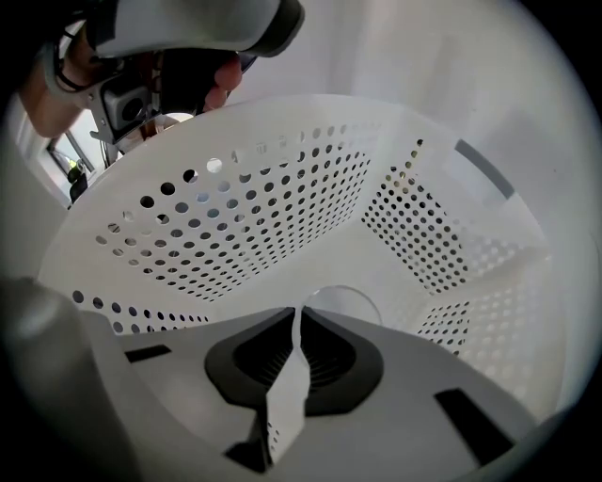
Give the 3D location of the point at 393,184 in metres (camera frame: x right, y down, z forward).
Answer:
(0.141, -0.081, 0.184)

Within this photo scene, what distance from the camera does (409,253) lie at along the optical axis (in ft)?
0.73

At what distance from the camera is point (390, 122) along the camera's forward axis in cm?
12.3

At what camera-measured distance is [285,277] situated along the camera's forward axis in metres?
0.24

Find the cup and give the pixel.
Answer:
[343, 299]

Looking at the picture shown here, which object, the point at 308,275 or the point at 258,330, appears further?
the point at 308,275

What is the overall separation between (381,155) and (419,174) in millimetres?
58

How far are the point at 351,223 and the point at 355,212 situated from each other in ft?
0.09

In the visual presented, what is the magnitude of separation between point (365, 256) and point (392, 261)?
0.195ft

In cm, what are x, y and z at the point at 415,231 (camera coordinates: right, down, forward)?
(18.6, -1.3, 19.3)

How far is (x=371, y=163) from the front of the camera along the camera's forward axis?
0.561ft

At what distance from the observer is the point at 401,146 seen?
0.462 feet

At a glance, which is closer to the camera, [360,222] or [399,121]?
[399,121]

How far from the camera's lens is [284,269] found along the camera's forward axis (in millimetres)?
238

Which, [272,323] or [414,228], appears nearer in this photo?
[272,323]

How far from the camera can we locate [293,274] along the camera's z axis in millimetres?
241

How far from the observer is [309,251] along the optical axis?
24.9 cm

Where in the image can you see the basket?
[281, 217]

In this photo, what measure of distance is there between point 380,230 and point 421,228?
77mm
